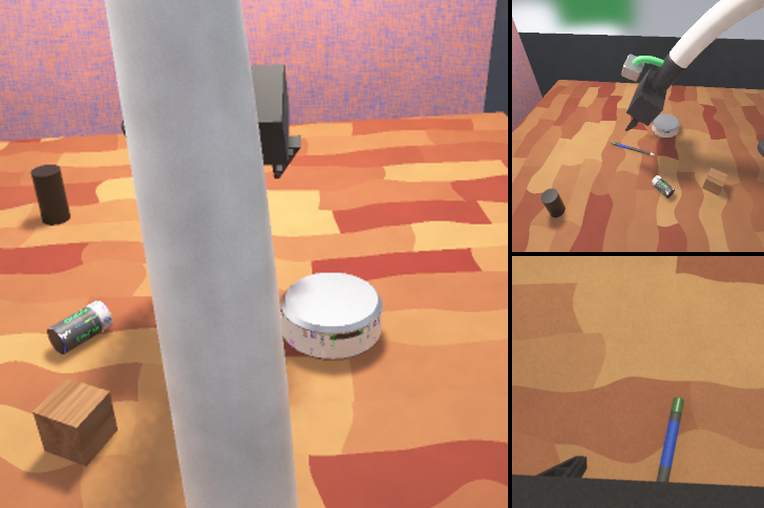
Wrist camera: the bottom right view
Left or right of the gripper: the pen at (x=670, y=440)? left
Project the fingertip-to-pen at (x=670, y=440) vector onto the approach axis: how long is it? approximately 9.4 centimetres
